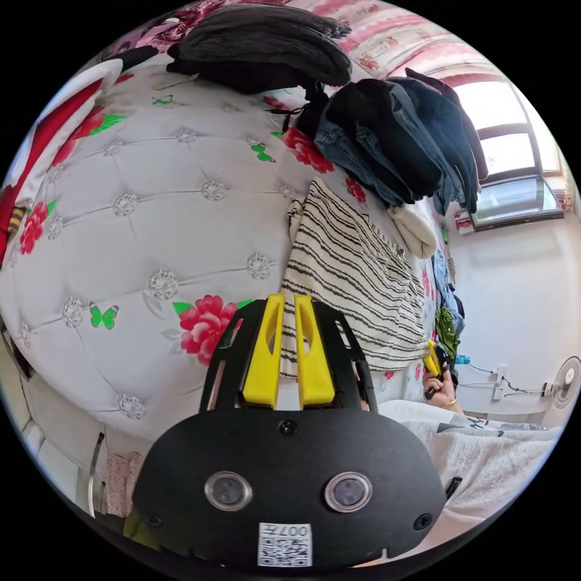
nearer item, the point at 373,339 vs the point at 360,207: the point at 373,339
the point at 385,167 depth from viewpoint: 12.8 inches
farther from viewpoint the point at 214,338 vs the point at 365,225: the point at 365,225
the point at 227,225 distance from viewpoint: 8.1 inches
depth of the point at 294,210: 10.4 inches
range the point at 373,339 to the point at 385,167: 17.0 inches
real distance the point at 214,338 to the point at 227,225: 5.7 inches
